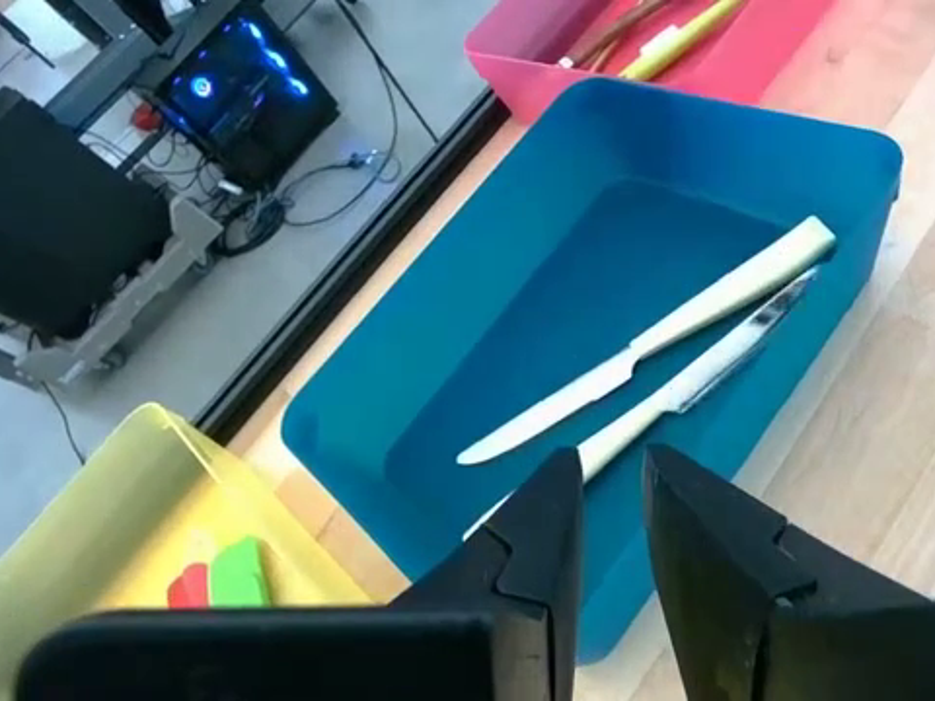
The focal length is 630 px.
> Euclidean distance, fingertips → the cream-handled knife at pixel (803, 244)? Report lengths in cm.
23.2 cm in a straight line.
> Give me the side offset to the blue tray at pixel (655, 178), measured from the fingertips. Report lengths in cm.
I'd say 5.2 cm to the right.
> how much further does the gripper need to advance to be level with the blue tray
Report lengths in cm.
Around 28.7 cm forward.
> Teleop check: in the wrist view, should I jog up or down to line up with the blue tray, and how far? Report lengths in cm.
The blue tray is 2.8 cm up.
